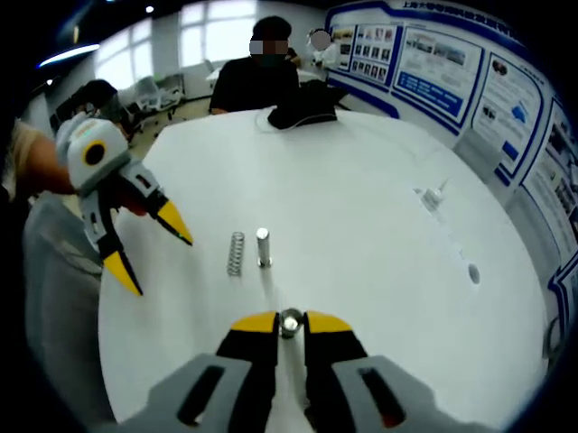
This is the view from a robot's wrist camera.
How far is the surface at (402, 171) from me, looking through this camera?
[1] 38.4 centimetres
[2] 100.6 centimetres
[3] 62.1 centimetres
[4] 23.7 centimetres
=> 1
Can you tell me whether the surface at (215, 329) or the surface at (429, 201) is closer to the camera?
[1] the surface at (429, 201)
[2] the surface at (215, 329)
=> 2
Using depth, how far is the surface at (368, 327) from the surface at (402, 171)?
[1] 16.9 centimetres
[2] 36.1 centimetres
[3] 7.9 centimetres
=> 2
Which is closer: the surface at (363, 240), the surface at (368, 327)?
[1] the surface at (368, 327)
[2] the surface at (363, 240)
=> 1
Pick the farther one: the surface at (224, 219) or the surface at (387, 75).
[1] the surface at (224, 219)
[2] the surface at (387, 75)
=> 2
